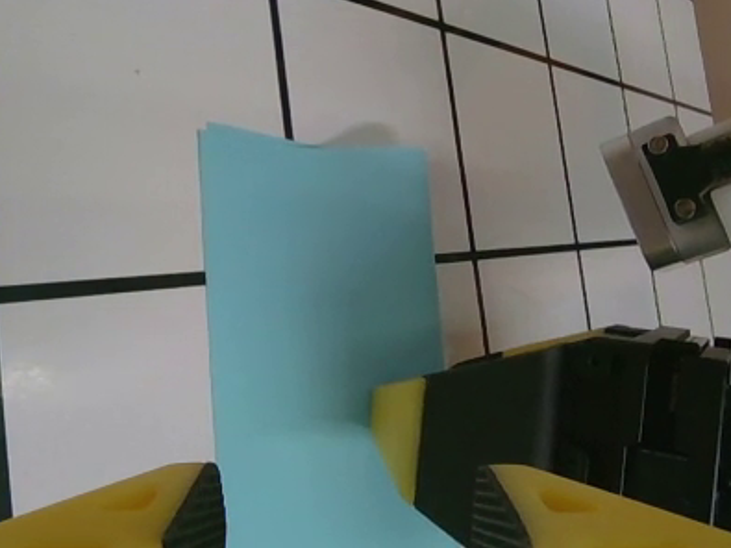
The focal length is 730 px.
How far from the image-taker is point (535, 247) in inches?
13.85

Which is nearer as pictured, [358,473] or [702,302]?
[358,473]

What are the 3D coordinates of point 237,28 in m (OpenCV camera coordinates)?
(-0.040, -0.076, 0.223)

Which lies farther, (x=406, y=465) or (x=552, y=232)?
(x=552, y=232)

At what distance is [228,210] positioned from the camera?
213mm

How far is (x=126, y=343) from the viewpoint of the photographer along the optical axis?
18.4cm

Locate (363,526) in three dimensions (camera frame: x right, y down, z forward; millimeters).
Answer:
(-1, 81, 242)

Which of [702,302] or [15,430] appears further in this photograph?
[702,302]

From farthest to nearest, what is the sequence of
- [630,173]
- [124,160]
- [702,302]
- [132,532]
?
[702,302], [630,173], [124,160], [132,532]

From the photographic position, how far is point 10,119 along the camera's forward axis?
0.166m

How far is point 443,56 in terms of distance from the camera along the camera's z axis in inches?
12.20

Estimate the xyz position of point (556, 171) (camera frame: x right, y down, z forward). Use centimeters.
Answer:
(9.8, -5.3, 37.9)

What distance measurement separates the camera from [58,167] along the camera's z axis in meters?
0.174

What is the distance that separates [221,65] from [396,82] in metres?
0.087

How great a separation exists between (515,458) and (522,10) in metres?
0.261

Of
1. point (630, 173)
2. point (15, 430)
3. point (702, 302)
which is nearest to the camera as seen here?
point (15, 430)

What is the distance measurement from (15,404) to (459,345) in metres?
0.176

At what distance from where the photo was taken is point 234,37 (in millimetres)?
222

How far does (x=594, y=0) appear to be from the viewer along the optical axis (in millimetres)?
448

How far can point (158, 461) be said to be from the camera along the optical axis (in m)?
0.187

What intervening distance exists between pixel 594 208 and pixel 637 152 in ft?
0.683

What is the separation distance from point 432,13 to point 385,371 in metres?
0.154

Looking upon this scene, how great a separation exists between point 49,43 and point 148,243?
0.056 m
